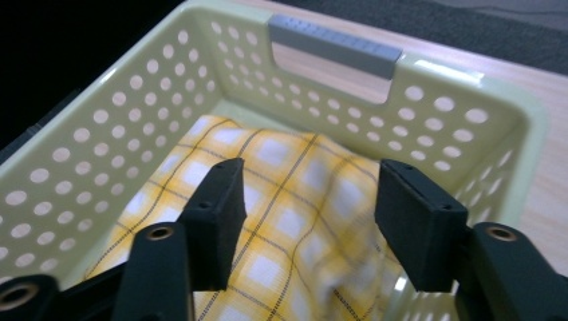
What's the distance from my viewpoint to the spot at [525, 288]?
From where the picture was taken, the spot at [525, 288] is about 5.1 centimeters away.

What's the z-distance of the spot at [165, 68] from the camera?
The range from the camera to the spot at [165, 68] is 19.7 centimeters.

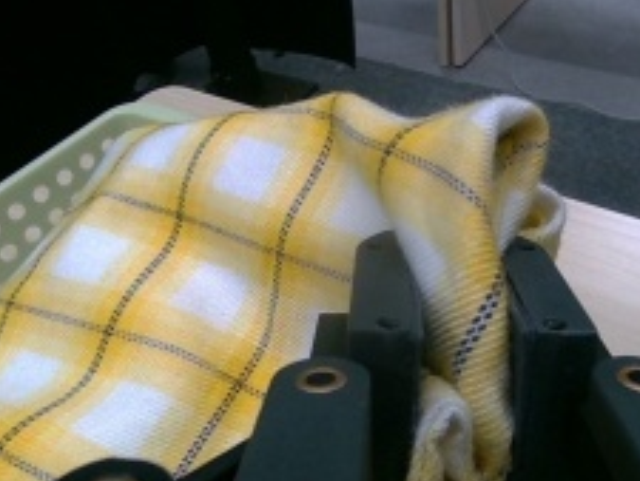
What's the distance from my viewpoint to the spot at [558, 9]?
From where the picture was taken, the spot at [558, 9] is about 191.1 centimeters away.

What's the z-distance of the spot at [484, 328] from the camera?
The range from the camera to the spot at [484, 328] is 7.8 centimeters.

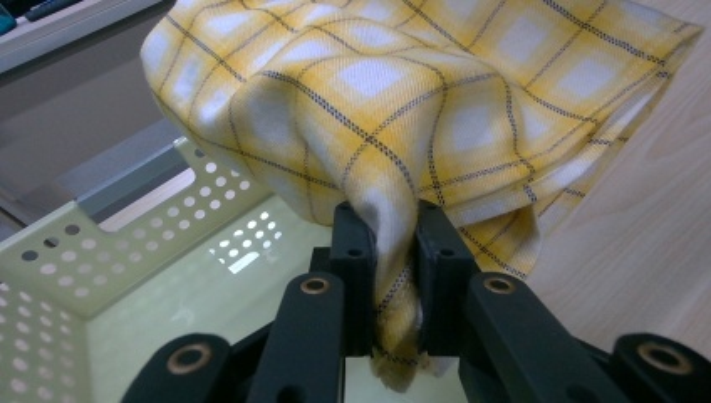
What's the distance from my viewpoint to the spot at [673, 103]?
From where the picture was taken, the spot at [673, 103] is about 28.6 centimeters away.

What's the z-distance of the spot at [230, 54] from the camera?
The range from the camera to the spot at [230, 54] is 12.6 centimeters.

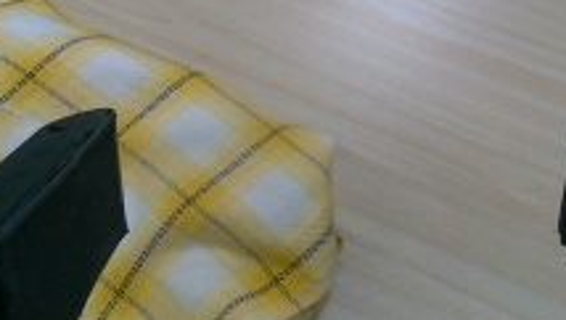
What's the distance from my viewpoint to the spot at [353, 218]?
From where the picture was taken, the spot at [353, 218] is about 19.9 centimeters away.

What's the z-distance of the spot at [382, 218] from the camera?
The range from the camera to the spot at [382, 218] is 20.0 centimeters.

